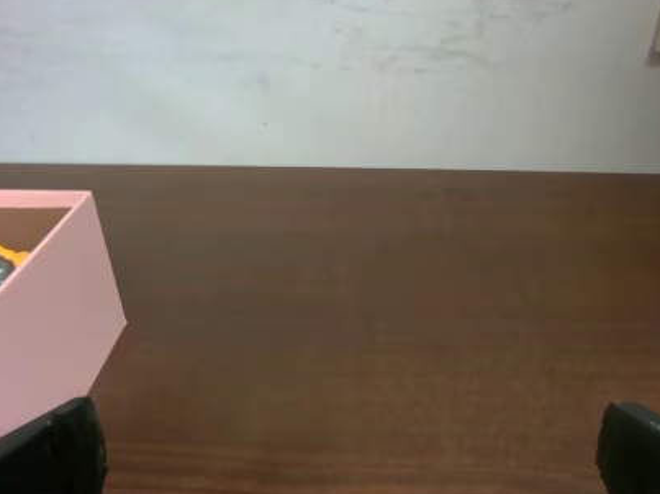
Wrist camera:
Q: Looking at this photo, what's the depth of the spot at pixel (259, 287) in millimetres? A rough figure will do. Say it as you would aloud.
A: four hundred twenty-one millimetres
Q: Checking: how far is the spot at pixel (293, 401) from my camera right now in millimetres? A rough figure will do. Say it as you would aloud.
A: three hundred twenty millimetres
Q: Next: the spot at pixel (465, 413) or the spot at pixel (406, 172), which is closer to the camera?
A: the spot at pixel (465, 413)
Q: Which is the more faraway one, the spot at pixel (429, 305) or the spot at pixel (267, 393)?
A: the spot at pixel (429, 305)
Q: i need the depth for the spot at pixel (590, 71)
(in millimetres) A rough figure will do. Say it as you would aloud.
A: five hundred forty-eight millimetres
